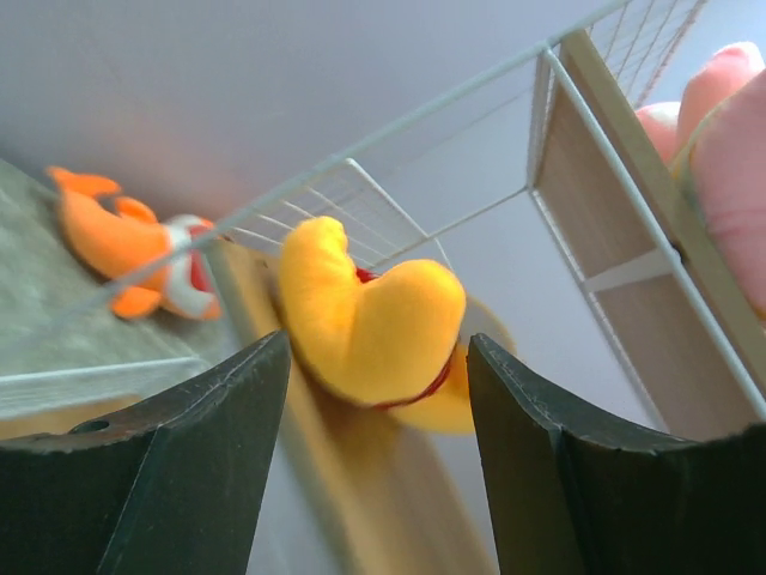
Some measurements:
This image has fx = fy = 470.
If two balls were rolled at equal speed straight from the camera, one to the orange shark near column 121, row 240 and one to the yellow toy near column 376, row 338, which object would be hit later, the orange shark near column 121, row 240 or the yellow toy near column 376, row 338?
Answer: the orange shark
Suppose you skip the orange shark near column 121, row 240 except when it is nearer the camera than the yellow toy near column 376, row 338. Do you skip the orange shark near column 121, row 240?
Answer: yes
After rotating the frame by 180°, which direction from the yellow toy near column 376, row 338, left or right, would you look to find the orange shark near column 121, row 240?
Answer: right
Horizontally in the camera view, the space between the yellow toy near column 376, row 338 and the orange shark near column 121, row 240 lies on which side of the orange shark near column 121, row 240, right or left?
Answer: right
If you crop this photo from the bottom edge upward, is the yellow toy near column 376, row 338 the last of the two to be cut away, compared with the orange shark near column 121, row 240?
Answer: no
